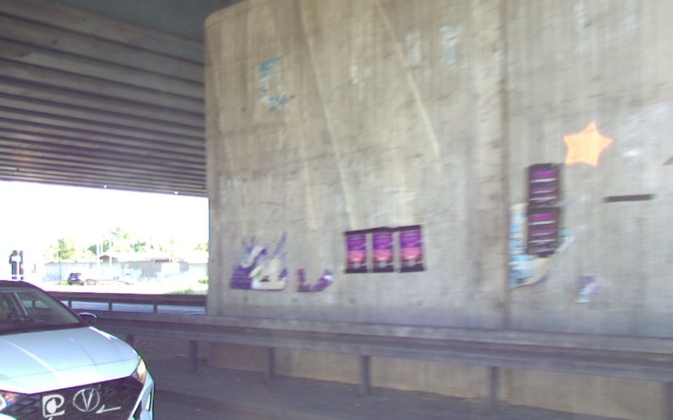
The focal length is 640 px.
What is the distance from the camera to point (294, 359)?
7447 millimetres

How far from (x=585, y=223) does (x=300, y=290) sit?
10.6 feet

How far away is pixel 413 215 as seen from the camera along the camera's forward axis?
6.69 metres

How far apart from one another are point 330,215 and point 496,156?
2.00m

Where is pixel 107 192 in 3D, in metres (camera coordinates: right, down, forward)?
(-9.91, -0.76, 27.05)

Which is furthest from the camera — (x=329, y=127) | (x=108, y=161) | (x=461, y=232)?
(x=108, y=161)

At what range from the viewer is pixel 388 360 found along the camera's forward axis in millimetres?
6682

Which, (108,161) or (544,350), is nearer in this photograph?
(544,350)

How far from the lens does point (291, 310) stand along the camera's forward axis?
7572 millimetres

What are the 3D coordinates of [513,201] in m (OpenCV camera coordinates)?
(1.62, -0.07, 6.09)

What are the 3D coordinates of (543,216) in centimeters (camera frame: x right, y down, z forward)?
(185, 7, 592)

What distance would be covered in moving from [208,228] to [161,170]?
47.4 feet

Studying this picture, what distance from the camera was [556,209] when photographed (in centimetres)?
590

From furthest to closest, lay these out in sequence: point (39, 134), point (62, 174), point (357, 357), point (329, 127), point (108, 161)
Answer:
point (62, 174) → point (108, 161) → point (39, 134) → point (329, 127) → point (357, 357)

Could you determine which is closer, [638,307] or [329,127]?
[638,307]

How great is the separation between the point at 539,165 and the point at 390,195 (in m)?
1.55

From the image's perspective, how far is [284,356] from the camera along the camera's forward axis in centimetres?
756

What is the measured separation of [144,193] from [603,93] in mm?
24655

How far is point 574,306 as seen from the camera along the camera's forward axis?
5.71 meters

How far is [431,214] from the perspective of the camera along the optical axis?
6.59m

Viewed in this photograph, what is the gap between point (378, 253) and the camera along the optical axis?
693 centimetres

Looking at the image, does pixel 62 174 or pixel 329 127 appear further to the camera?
pixel 62 174

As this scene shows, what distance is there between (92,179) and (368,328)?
20.3 meters
